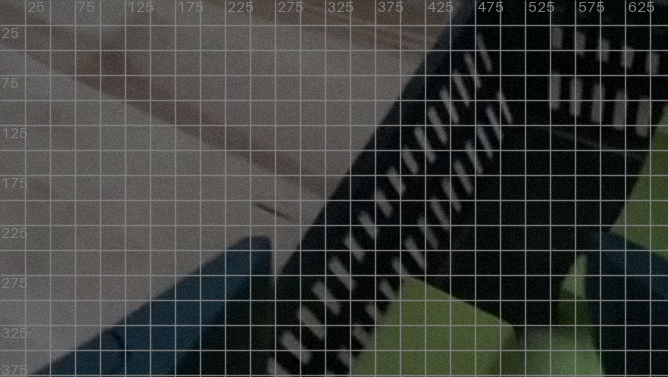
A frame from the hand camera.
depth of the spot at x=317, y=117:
268 millimetres.
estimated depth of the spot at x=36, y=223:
278 millimetres.
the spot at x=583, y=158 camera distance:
223 millimetres.
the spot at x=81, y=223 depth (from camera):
272 millimetres.
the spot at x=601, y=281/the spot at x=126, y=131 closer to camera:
The spot at x=601, y=281.
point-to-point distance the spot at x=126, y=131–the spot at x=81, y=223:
41 millimetres.
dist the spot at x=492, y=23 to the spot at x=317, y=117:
85 millimetres.
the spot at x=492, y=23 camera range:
205 millimetres.
